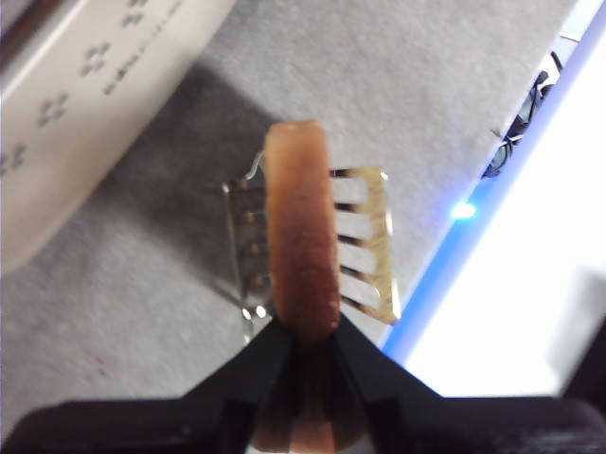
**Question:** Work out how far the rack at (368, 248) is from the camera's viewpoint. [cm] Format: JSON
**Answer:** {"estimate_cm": 22.5}

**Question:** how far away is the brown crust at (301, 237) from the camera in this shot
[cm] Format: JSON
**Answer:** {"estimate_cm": 10.1}

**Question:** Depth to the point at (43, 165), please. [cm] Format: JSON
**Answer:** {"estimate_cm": 10.9}

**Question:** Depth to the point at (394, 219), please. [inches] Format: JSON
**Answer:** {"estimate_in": 10.9}

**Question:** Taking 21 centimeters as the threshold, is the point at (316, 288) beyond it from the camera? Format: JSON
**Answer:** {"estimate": false}

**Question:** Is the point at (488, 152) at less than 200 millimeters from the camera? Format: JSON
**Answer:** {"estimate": false}

